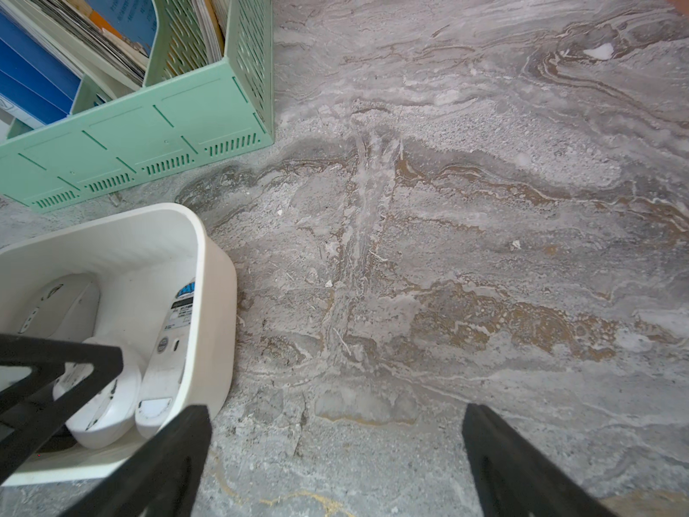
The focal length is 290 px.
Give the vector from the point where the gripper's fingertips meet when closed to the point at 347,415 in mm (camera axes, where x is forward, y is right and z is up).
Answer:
(104, 3, -51)

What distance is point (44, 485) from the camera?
234 millimetres

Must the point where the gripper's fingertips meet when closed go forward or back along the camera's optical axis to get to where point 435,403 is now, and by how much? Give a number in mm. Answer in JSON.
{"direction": "forward", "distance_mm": 95}

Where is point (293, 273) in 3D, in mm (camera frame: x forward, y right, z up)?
(249, -45, -12)

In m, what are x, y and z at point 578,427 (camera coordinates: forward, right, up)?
(0.170, 0.135, -0.091)

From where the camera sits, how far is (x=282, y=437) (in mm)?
204

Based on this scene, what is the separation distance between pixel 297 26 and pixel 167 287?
0.351 metres

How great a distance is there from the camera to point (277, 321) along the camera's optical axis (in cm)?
23.6

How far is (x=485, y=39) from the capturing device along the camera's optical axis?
29.5 centimetres

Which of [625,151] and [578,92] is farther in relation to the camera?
[578,92]

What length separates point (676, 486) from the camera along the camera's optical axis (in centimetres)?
15.4

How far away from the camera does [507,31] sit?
29.2cm

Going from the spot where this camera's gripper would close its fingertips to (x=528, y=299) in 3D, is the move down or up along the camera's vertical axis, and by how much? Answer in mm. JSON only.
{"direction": "up", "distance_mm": 23}

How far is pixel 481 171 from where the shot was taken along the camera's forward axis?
24.3cm

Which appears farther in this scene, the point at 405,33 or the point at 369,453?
the point at 405,33

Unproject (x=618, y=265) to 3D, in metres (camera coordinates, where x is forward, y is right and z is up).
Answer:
(0.195, 0.181, -0.004)

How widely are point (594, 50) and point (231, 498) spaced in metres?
0.448

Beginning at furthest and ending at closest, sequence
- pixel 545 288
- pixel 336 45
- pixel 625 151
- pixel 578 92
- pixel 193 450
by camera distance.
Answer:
pixel 336 45 > pixel 578 92 > pixel 625 151 > pixel 545 288 > pixel 193 450

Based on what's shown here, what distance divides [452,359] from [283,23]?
17.53 inches

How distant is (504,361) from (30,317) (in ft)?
1.259

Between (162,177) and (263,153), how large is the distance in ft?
0.416

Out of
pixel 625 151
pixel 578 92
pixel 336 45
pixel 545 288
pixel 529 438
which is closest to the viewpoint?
pixel 529 438

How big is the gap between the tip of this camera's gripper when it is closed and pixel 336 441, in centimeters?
12.0

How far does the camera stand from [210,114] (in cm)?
27.0

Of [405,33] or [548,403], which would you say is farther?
[405,33]

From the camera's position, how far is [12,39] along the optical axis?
0.242 m

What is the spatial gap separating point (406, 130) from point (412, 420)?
230mm
